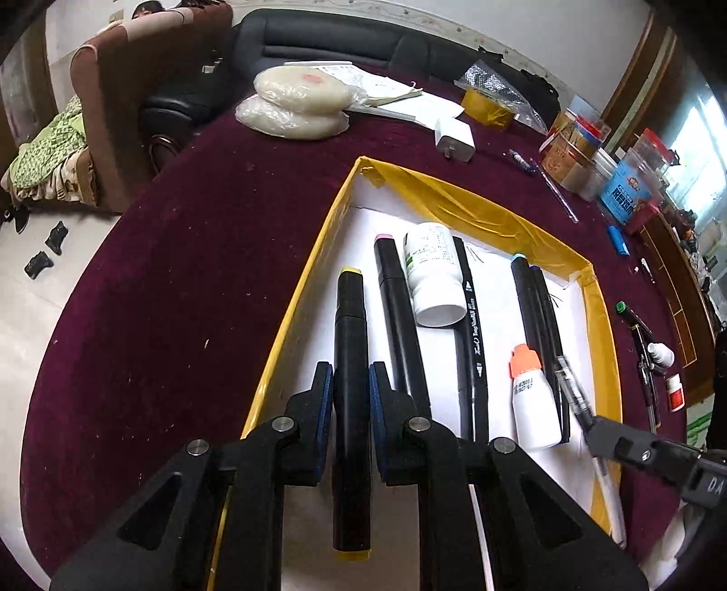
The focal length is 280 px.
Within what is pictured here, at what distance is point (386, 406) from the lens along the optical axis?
3.41 inches

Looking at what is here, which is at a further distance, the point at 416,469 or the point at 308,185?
the point at 308,185

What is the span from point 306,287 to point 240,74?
139.9cm

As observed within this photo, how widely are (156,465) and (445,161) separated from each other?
1.187 feet

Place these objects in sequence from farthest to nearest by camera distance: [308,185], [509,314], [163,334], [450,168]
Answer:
[450,168] → [308,185] → [509,314] → [163,334]

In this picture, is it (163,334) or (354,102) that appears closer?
(163,334)

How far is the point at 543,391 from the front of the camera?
128 millimetres

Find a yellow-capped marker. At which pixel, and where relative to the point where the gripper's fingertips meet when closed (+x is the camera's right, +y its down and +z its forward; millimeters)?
(350, 318), offset (1, -25, 11)

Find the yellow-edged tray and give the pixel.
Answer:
[605,318]

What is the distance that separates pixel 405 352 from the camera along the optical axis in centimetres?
13.9

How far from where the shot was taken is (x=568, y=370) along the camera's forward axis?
14.9cm

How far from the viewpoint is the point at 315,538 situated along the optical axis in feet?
0.309

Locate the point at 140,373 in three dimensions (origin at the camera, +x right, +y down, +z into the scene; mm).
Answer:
(-110, 39, 114)

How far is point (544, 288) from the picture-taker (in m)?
0.185

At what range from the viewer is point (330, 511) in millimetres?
103

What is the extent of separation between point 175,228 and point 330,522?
0.646ft

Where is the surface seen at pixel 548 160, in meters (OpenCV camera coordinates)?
(0.339, -0.236, 0.345)

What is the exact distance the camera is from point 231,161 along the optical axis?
0.205 metres

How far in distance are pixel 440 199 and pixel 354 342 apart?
0.123 metres
